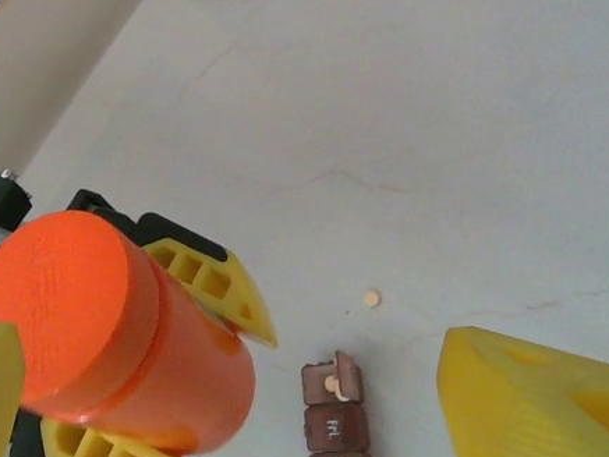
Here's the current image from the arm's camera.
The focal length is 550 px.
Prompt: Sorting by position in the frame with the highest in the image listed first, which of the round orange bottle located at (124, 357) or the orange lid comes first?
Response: the orange lid

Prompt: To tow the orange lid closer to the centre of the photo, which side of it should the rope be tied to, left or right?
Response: right

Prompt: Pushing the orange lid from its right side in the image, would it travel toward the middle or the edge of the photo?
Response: the edge

